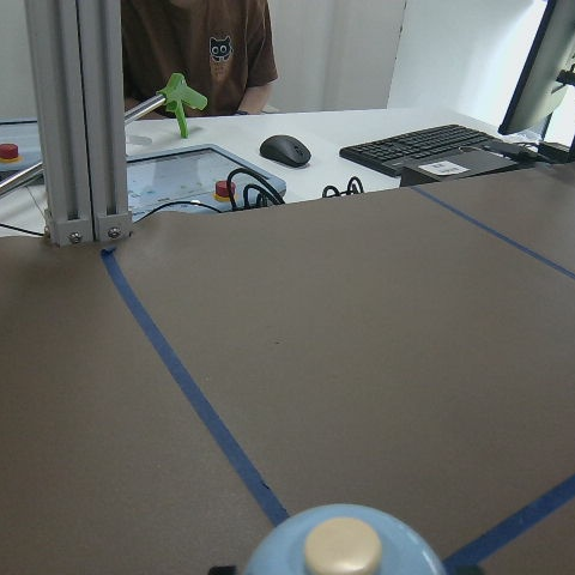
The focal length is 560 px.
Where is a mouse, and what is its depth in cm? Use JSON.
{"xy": [285, 150], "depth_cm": 101.9}
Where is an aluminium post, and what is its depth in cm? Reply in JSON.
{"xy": [79, 120], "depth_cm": 43.1}
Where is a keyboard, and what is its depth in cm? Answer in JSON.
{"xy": [419, 147], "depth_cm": 115.1}
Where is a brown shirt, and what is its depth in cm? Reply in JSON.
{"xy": [195, 53], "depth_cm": 137.7}
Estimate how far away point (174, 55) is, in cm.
138.0
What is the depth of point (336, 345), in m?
0.404
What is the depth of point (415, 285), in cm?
49.5
